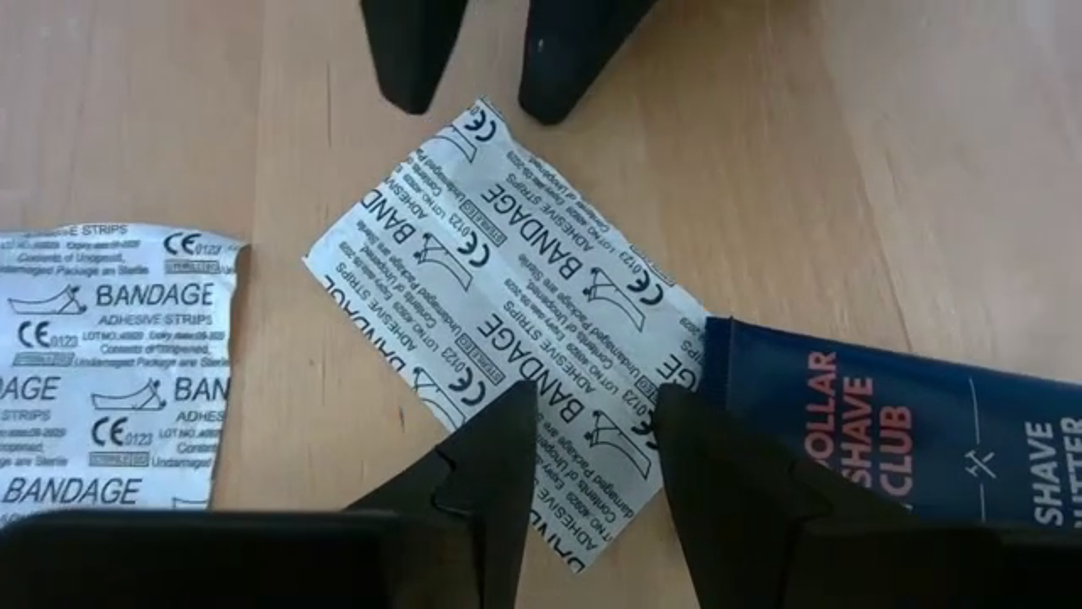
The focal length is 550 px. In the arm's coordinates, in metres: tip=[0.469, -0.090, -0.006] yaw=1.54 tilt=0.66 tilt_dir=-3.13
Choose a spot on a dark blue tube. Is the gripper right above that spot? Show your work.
Dark blue tube: pixel (895, 442)
Spot straight below the gripper: (596, 405)
Offset right in the image ≈ 0.048 m
Offset up in the image ≈ -0.009 m
Image right, in the arm's axes = (cos(yaw), sin(yaw)) = (cos(1.54), sin(1.54)) = (0.031, 1.000)
Image up, in the arm's axes = (-sin(yaw), cos(yaw)) = (-1.000, 0.031)
Move = offset right × image right + offset up × image up = 0.048 × (0.031, 1.000) + (-0.009) × (-1.000, 0.031) = (0.010, 0.048) m
Goal = tip + move = (0.469, -0.090) + (0.010, 0.048) = (0.479, -0.042) m
Length of the move = √(0.010² + 0.048²) = 0.049 m
Lined up (within 0.02 m)? 0.049 ≥ 0.02, so no
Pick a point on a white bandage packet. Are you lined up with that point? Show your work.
White bandage packet: pixel (506, 313)
Spot straight below the gripper: (596, 405)
Offset right in the image ≈ -0.018 m
Offset up in the image ≈ 0.017 m
Image right, in the arm's axes = (cos(yaw), sin(yaw)) = (cos(1.54), sin(1.54)) = (0.031, 1.000)
Image up, in the arm's axes = (-sin(yaw), cos(yaw)) = (-1.000, 0.031)
Move = offset right × image right + offset up × image up = -0.018 × (0.031, 1.000) + 0.017 × (-1.000, 0.031) = (-0.018, -0.017) m
Goal = tip + move = (0.469, -0.090) + (-0.018, -0.017) = (0.451, -0.107) m
Length of the move = √((-0.018)² + (-0.017)²) = 0.025 m
Lined up (within 0.02 m)? 0.025 ≥ 0.02, so no
